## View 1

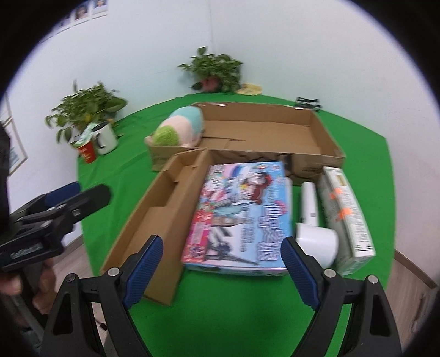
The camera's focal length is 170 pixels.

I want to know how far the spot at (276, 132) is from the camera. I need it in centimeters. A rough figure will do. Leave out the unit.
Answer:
49
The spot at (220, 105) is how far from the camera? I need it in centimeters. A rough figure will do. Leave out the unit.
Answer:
57
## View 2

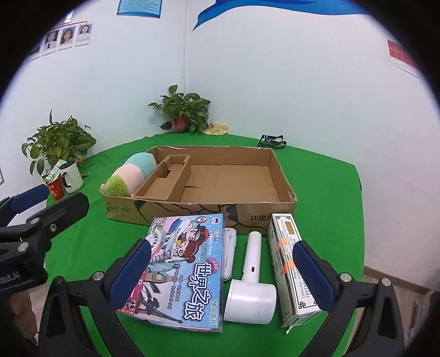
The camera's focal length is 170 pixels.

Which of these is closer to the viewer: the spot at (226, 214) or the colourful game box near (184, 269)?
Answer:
colourful game box near (184, 269)
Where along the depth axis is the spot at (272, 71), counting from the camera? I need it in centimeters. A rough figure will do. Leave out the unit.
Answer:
81
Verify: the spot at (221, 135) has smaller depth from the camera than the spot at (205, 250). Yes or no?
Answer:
no
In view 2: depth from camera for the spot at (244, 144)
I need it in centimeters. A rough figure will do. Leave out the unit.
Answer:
94
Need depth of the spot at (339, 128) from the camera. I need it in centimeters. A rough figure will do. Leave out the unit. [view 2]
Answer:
72
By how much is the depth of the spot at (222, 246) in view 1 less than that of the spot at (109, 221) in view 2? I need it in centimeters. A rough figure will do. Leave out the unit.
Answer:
16
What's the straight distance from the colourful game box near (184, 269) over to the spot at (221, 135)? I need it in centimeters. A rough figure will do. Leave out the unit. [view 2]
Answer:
110
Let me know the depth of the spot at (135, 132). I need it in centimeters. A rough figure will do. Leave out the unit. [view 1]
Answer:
66
